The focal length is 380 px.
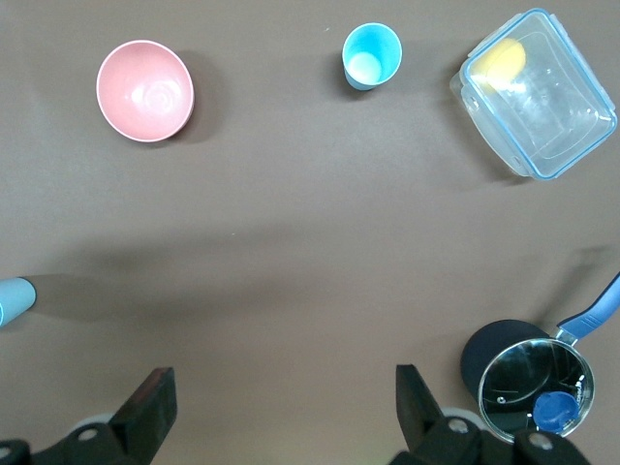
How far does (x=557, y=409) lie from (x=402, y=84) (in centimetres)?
51.6

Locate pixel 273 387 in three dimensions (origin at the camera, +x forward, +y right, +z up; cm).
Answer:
(64.9, -6.7, -26.6)

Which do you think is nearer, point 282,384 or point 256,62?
point 256,62

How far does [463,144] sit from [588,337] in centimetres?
39.4

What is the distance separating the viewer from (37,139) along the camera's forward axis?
583 mm

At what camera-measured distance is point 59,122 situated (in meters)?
0.578

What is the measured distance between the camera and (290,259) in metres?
0.611

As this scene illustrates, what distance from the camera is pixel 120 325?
63.3cm

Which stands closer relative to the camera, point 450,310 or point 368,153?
point 368,153

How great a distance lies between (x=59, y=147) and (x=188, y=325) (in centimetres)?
34.9

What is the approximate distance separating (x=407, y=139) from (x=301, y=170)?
17.1 centimetres

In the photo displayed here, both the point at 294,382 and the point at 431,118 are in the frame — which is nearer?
the point at 431,118

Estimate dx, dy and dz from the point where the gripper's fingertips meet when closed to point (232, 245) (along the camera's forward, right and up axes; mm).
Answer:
(444, -118, 41)

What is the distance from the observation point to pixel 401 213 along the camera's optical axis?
59.7 cm

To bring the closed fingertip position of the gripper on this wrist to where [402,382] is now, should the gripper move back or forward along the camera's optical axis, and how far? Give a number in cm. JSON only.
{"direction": "back", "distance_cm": 2.7}

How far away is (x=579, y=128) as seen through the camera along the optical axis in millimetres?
524

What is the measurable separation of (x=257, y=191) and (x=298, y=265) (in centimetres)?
13.7

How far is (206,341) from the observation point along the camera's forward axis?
0.636 meters

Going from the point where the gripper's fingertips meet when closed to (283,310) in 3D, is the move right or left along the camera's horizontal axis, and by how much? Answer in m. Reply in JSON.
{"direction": "left", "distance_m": 0.038}

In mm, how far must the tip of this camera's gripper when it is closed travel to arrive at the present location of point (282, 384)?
526

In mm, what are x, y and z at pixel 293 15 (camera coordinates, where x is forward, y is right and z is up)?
(550, -29, 324)

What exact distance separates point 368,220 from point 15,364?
656 mm

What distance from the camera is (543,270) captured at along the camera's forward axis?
610 millimetres

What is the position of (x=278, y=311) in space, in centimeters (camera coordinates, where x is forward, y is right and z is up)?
(62.6, -5.7, -12.9)

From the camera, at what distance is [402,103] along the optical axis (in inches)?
22.44
